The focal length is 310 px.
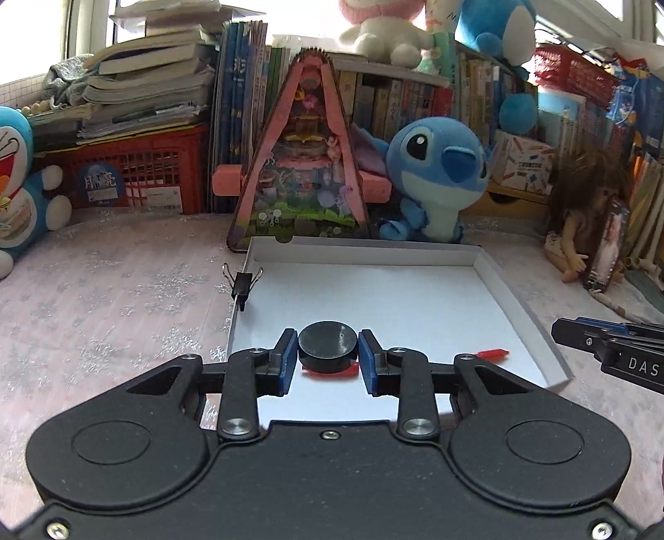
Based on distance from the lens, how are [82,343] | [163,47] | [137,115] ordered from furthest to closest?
[137,115] > [163,47] > [82,343]

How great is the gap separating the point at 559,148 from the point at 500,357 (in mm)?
455

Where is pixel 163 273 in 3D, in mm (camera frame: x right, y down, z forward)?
(-188, 14, 315)

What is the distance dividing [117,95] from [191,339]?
0.35 metres

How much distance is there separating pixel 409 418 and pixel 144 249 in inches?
15.13

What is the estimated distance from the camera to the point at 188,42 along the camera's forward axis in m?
0.29

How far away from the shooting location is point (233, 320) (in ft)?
0.79

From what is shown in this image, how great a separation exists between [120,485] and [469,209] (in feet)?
1.77

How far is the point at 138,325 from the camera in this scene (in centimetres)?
25.0

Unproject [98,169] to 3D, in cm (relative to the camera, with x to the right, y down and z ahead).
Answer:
(-36.7, -14.6, 37.5)

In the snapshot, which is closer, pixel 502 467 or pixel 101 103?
pixel 502 467

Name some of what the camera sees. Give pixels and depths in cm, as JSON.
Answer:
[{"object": "Stitch plush", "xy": [436, 166], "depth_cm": 34.1}, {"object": "black binder clip", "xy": [243, 285], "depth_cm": 27.0}, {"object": "pink triangular toy house", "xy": [303, 166], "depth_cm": 34.6}, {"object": "red crate", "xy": [133, 175], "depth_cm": 38.8}, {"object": "snowflake tablecloth", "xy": [104, 299], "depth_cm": 26.7}, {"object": "white cardboard tray", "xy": [515, 303], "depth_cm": 30.8}]

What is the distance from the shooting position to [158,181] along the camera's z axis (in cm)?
40.2

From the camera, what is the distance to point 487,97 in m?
0.45

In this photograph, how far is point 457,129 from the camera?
33.8 centimetres

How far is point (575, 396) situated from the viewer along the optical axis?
22.5cm

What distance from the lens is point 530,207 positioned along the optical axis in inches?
19.28
